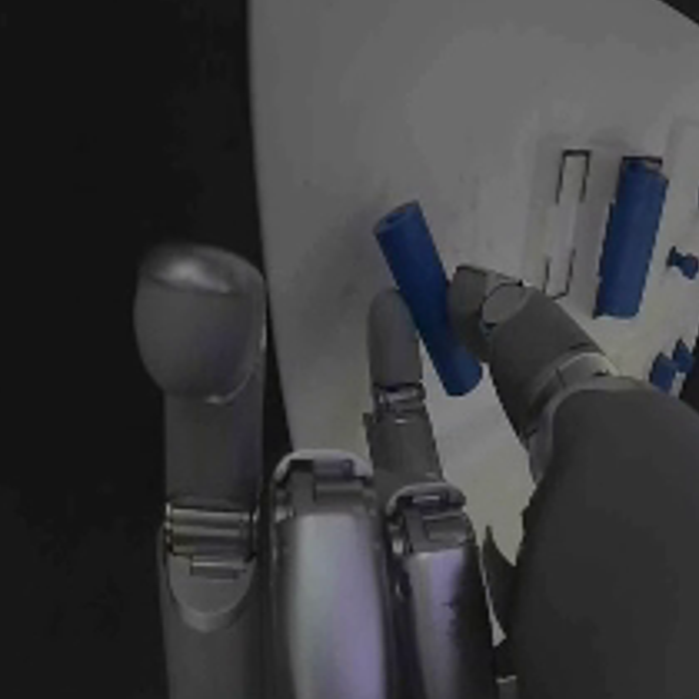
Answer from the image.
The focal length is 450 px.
**How much distance separates the camera from the point at x=184, y=21 in mm?**
105 millimeters

**what's the real distance the point at x=480, y=181 to the point at x=314, y=307
Report lengths in mm.**
72 millimeters

**Does the point at x=587, y=134 lie farther from the camera than the point at x=314, y=307? Reply YES or NO.**
YES

